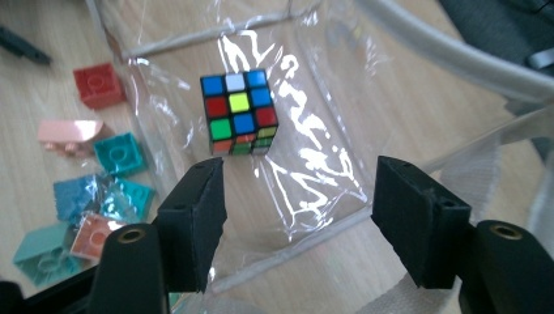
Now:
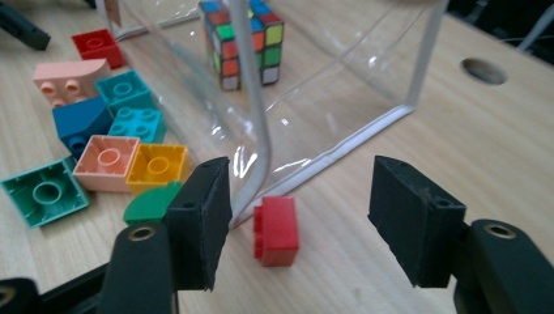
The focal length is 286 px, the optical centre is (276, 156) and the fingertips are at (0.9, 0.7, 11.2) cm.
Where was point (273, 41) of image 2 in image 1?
[266, 135]
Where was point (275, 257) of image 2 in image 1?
out of view
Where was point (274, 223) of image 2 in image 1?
out of view
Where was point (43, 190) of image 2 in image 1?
[46, 263]
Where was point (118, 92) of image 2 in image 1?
[113, 158]
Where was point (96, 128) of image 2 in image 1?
[90, 207]
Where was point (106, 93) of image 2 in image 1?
[102, 158]
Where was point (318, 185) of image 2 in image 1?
[268, 277]
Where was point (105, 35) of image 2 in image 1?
[105, 72]
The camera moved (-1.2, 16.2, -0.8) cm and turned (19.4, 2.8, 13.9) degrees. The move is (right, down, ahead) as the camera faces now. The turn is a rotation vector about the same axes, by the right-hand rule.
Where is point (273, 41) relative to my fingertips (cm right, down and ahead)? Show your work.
In image 1: (266, 135)
Lens distortion: small
Corrected for the turn = (266, 135) rotated by (-19.4, -2.8, -13.9) degrees = (259, 238)
Shift in y = 238 - 41 = 197 px
Pixels from centre = 238 - 156 = 82 px
Depth = (focal length * move down - pixels from centre * move ahead) / shift = (286 * 16.2 - 82 * (-0.8)) / 197 = (4633.2 - (-65.6)) / 197 = 4698.8 / 197 = 23.9 cm
Right of the camera = (x - centre x) * depth / focal length = (273 - 276) * 23.9 / 286 = -0.3 cm
Down from the camera = (y - centre y) * depth / focal length = (41 - 156) * 23.9 / 286 = -9.6 cm
Offset = (right, down, depth) - fingertips = (-0.3, -9.6, 23.9) - (0.9, 0.7, 11.2) = (-1.2, -10.3, 12.7) cm
Would the fingertips close on that exact spot? no
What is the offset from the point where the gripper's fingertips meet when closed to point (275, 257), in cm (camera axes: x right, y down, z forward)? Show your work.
In image 1: out of view, so can't triangulate
Estimated depth ≈ 15.8 cm
Right of the camera = (x - centre x) * depth / focal length = (275 - 276) * 15.8 / 286 = -0.1 cm
Down from the camera = (y - centre y) * depth / focal length = (257 - 156) * 15.8 / 286 = 5.6 cm
Offset = (right, down, depth) - fingertips = (-0.1, 5.6, 15.8) - (0.9, 0.7, 11.2) = (-1.0, 4.9, 4.6) cm
Would the fingertips close on that exact spot? no
